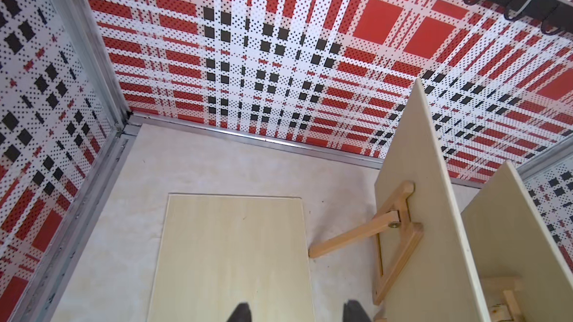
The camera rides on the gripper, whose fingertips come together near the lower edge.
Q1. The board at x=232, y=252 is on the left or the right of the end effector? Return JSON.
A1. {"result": "left"}

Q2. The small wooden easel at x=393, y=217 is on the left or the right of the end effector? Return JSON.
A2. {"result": "right"}

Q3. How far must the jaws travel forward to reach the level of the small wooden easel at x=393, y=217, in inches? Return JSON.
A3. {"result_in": 10}

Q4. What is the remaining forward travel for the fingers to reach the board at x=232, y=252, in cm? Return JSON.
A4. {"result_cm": 32}

